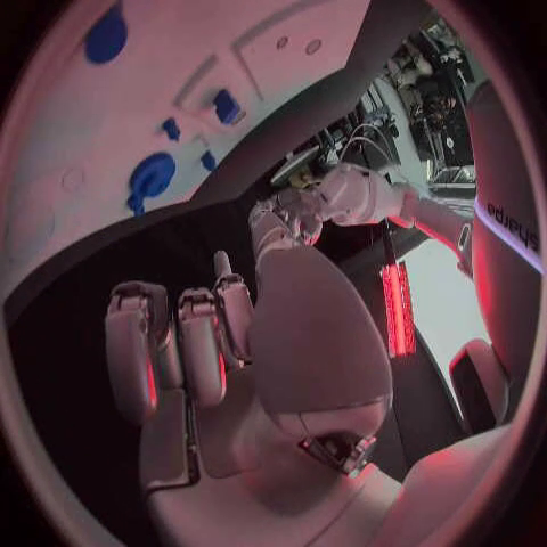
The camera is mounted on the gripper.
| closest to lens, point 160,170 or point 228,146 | Point 160,170 |
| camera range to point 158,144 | 11.8 cm |
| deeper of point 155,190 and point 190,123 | Point 155,190 |
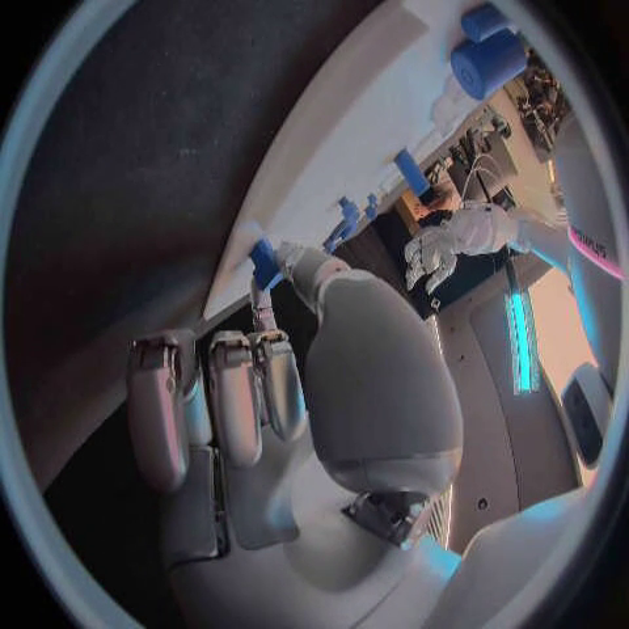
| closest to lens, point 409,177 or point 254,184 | Point 254,184 |
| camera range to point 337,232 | 28.0 cm |
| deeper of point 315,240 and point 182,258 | Point 315,240 |
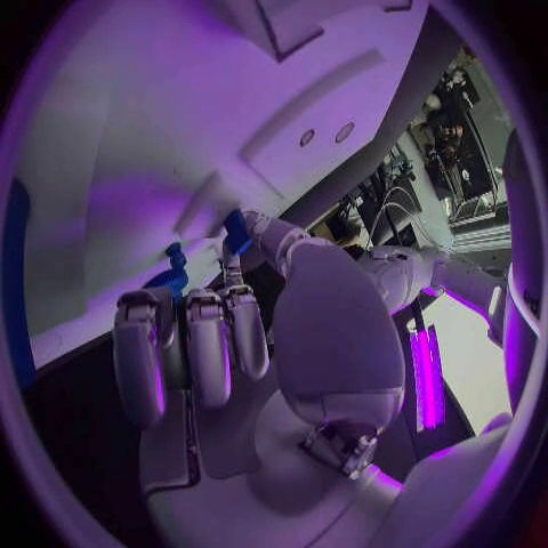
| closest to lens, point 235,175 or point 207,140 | Point 207,140 |
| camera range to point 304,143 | 9.8 cm |
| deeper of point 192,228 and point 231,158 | Point 192,228 |
